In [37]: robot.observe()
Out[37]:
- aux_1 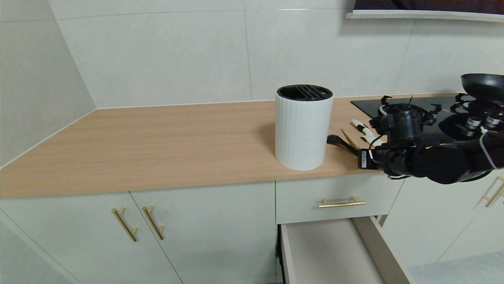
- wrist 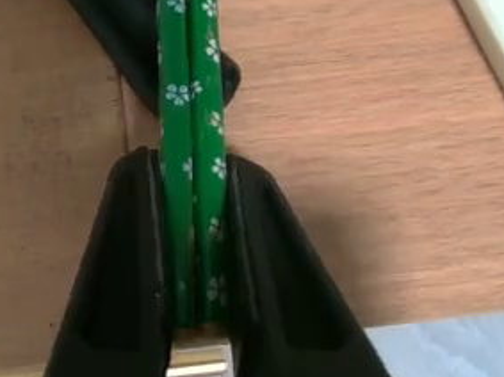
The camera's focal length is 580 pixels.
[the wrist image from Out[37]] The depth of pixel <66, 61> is 15.8 centimetres.
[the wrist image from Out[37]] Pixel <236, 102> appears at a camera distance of 16.1 centimetres.
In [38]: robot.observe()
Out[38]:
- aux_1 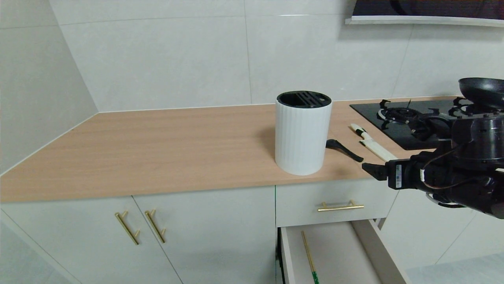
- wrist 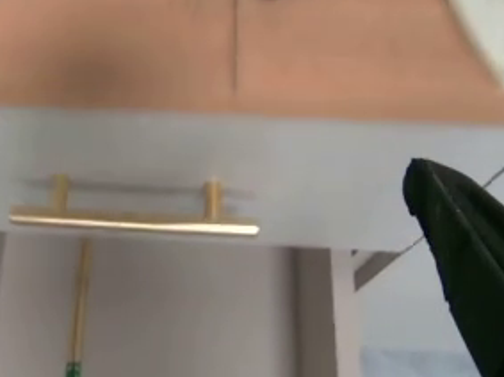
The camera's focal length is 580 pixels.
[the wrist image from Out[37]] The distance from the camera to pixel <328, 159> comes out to 15.9 centimetres.
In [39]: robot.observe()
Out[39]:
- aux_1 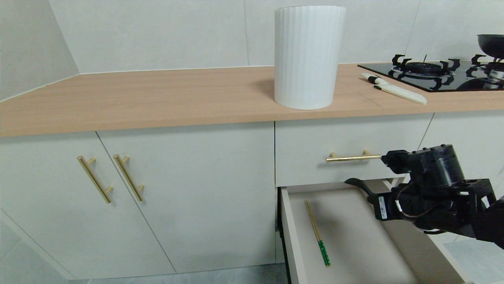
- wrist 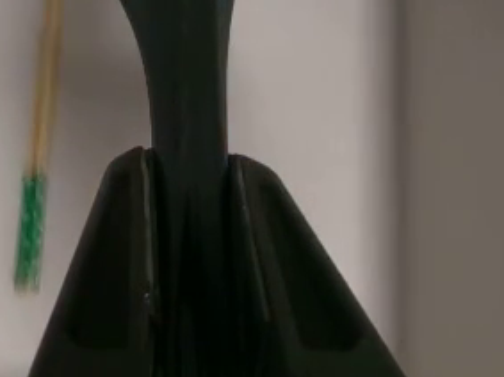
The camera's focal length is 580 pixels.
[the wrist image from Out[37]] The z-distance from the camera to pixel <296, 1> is 17.2 centimetres.
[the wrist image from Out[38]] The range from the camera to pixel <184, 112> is 24.4 centimetres.
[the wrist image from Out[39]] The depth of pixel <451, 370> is 30.8 centimetres.
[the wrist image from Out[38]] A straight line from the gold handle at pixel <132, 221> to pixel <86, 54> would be 13.9 centimetres long.
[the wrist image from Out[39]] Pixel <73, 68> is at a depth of 37.0 centimetres.
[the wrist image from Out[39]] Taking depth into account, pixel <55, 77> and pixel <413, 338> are 27.1 centimetres apart.
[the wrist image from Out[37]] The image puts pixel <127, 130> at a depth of 15.5 centimetres.
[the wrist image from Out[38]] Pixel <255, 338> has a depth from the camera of 60.0 centimetres.
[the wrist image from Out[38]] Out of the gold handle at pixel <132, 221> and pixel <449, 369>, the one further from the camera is pixel <449, 369>.
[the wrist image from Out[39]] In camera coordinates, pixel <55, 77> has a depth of 36.7 centimetres.
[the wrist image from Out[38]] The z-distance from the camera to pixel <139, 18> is 26.1 centimetres.
